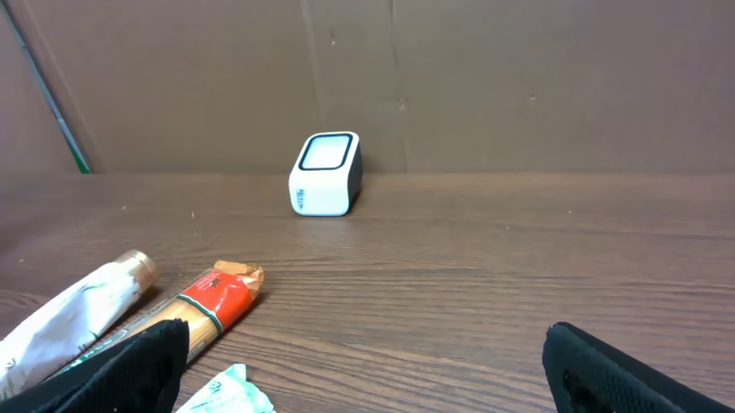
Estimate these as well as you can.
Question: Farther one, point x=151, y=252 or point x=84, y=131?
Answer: point x=84, y=131

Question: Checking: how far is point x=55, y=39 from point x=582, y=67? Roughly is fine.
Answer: about 101 cm

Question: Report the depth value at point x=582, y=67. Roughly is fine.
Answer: about 50 cm

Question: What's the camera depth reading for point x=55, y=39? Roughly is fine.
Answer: about 78 cm

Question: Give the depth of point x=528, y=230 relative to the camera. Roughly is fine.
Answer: about 45 cm

